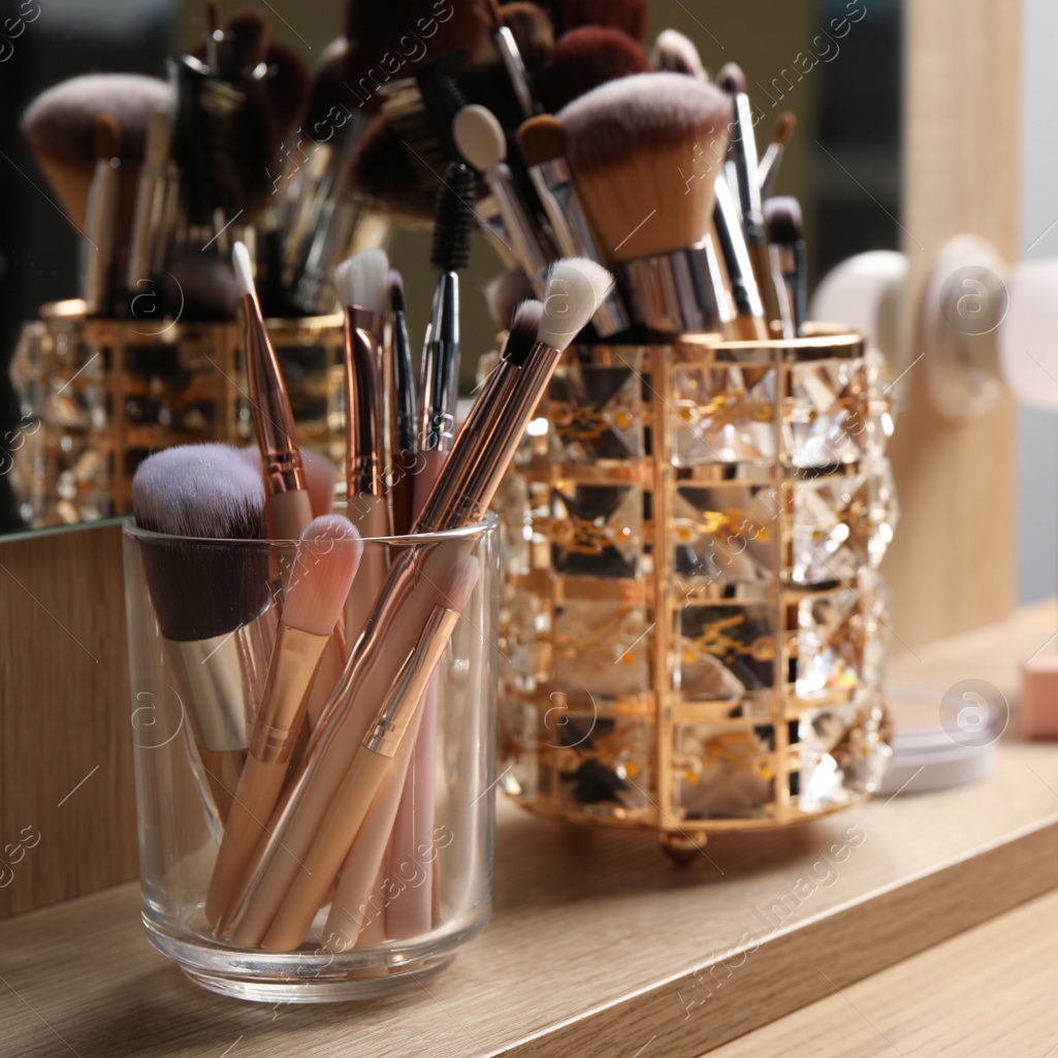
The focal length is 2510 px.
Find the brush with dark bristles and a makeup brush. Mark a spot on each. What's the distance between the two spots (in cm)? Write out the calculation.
Brush with dark bristles: pixel (209, 589), depth ≈ 51.7 cm
Makeup brush: pixel (418, 586), depth ≈ 52.5 cm
Gap in the image plane ≈ 4.2 cm
Depth gap = 52.5 - 51.7 = 0.8 cm
Distance = √(gap in the image plane² + depth gap²) = √(4.2² + 0.8²) = 4.3 cm
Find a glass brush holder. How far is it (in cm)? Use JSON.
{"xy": [698, 589], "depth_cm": 60.1}
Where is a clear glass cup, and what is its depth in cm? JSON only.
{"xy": [220, 744], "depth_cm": 52.3}
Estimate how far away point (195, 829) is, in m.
0.531
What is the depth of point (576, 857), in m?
0.634
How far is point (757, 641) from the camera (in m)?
0.605
